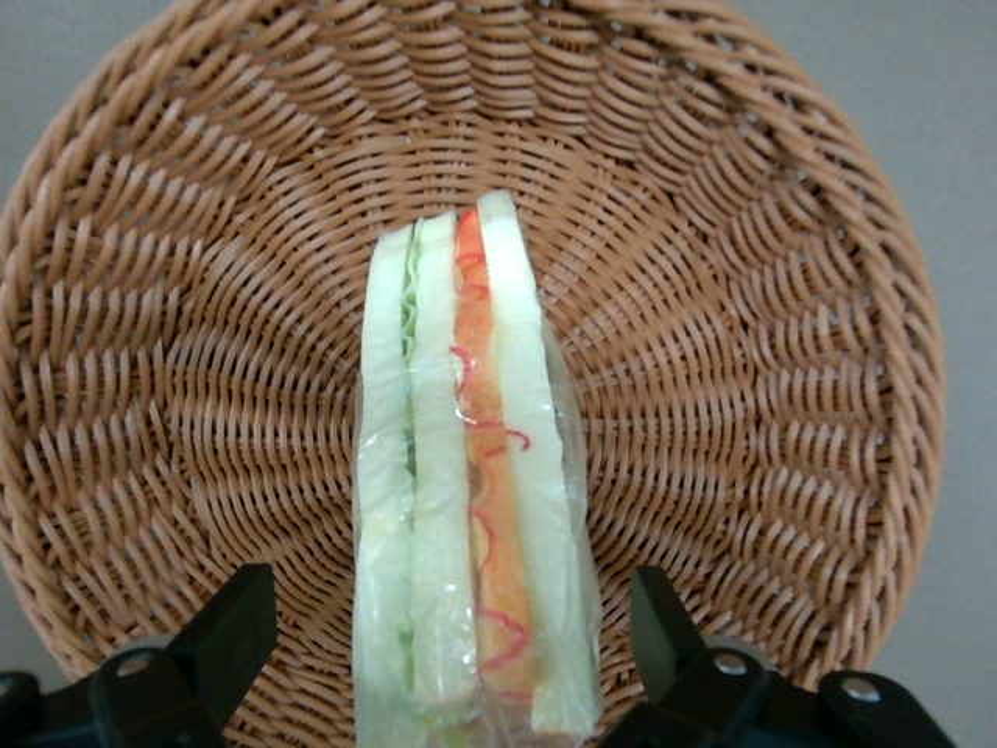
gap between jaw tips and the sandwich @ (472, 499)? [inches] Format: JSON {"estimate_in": 1.6}
